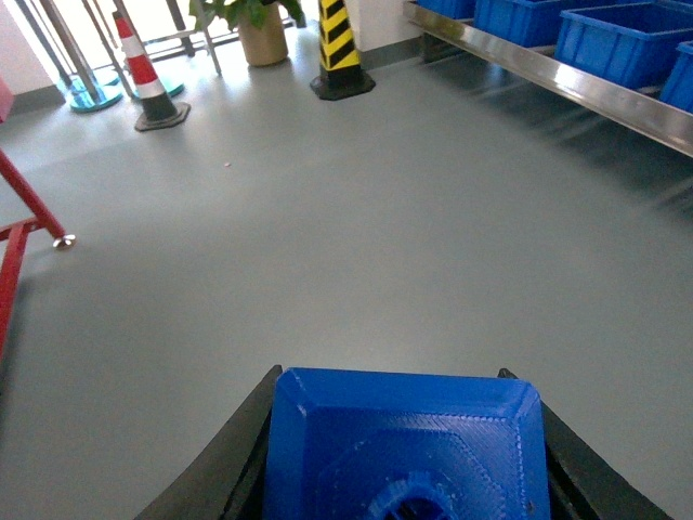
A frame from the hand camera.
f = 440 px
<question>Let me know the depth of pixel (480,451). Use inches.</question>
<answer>2.5 in</answer>
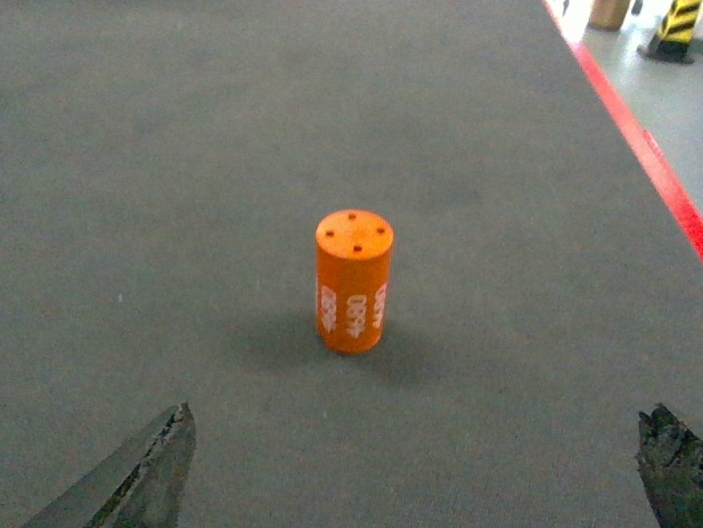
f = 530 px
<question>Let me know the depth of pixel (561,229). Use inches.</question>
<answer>18.3 in</answer>
